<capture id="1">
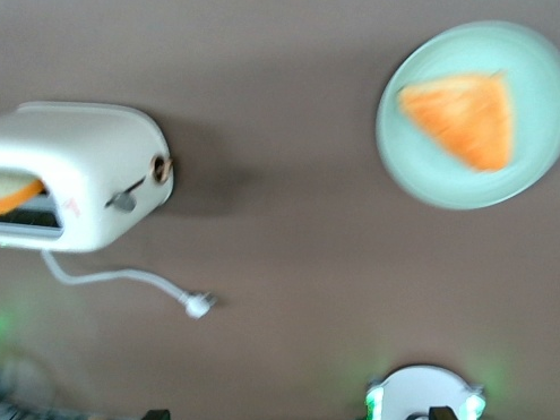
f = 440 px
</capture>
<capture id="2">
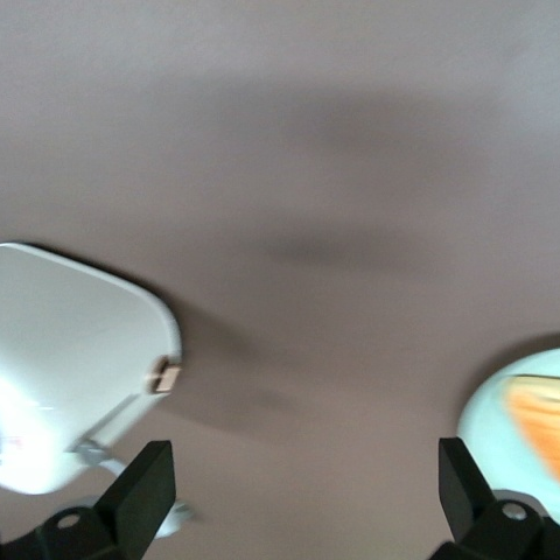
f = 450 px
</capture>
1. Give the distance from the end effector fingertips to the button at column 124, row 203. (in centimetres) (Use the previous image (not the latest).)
40 cm
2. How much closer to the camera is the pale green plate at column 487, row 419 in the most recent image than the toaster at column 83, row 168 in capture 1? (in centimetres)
6 cm
